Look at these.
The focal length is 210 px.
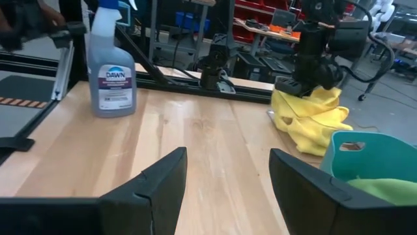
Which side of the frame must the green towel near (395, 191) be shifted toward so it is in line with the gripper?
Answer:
left
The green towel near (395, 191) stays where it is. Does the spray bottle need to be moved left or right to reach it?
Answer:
right
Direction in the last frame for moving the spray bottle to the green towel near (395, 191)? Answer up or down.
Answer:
down
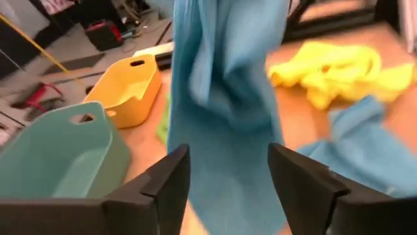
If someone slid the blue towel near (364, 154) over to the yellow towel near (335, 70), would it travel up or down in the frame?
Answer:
up
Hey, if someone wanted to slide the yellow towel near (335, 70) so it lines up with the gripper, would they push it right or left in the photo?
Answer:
left
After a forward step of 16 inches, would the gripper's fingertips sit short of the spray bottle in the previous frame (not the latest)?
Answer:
no
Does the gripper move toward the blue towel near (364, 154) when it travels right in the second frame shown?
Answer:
yes
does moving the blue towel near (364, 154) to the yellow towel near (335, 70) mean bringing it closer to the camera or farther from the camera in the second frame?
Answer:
farther
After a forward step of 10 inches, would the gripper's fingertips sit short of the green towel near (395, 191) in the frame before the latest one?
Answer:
no
